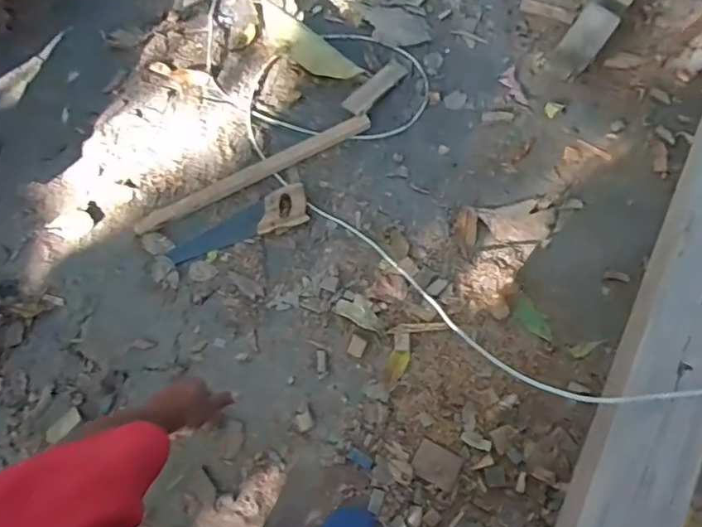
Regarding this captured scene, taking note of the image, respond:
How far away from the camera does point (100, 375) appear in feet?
4.583

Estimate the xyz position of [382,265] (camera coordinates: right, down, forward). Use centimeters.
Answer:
(8.5, 0.5, 148.8)

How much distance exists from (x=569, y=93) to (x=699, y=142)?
0.435 m

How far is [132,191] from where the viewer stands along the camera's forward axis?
155.2 centimetres

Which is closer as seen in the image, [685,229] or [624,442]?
[624,442]

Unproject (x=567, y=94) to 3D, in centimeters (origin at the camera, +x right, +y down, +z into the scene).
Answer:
(65.8, -51.2, 164.5)

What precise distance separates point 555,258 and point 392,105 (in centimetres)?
65.3

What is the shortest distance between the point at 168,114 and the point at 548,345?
126.3 centimetres

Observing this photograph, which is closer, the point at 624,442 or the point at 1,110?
the point at 624,442

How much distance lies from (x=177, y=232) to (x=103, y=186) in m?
0.269

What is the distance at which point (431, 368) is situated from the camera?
1387 millimetres

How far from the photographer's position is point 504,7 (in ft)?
5.705

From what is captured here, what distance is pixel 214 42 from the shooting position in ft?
5.586

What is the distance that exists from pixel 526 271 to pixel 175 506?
1084 millimetres

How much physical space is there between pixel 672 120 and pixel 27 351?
1910 millimetres

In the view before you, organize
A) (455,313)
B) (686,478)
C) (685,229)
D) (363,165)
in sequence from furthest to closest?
1. (363,165)
2. (455,313)
3. (685,229)
4. (686,478)

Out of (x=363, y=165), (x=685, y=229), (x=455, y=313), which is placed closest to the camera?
(x=685, y=229)

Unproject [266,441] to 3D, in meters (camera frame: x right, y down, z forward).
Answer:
(-0.207, 0.433, 1.333)

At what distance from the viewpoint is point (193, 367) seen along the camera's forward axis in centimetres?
140.2

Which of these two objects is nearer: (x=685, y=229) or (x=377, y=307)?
(x=685, y=229)

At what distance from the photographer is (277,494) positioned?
4.244 feet

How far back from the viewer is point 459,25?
5.674ft

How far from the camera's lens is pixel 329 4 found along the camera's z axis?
1.766 m
